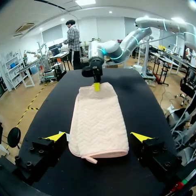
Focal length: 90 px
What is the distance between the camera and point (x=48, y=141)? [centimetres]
That's 6.8 centimetres.
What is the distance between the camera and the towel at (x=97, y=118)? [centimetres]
That's 31.6 centimetres.
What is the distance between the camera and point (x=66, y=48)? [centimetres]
That's 328.7 centimetres.
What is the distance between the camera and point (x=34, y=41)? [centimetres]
That's 283.4 centimetres.
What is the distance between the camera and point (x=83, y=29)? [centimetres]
That's 342.0 centimetres.
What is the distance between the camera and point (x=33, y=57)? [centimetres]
That's 227.3 centimetres.
